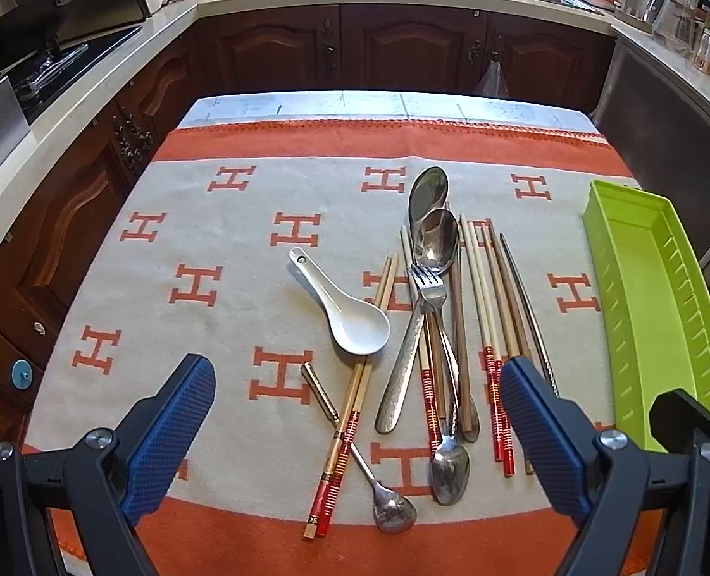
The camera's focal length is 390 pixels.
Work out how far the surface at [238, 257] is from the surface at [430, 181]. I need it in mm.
About 200 millimetres apart.
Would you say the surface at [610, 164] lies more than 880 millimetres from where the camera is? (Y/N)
N
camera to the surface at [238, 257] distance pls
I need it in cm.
The surface at [238, 257] sits about 35.5 centimetres away.
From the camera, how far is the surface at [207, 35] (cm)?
Estimated at 77.1 centimetres.
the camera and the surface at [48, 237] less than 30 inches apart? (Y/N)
Y
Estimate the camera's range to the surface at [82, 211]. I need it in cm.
I'd say 46.5 centimetres.
